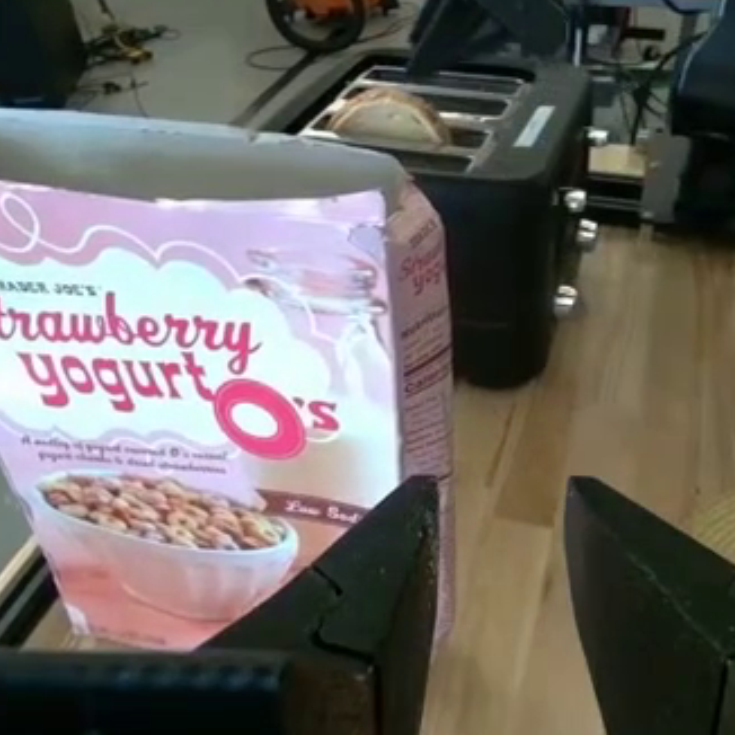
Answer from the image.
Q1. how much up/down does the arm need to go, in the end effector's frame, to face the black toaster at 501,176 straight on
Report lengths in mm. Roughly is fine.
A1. up: 20 millimeters

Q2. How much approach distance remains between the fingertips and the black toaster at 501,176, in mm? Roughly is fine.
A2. approximately 381 millimeters

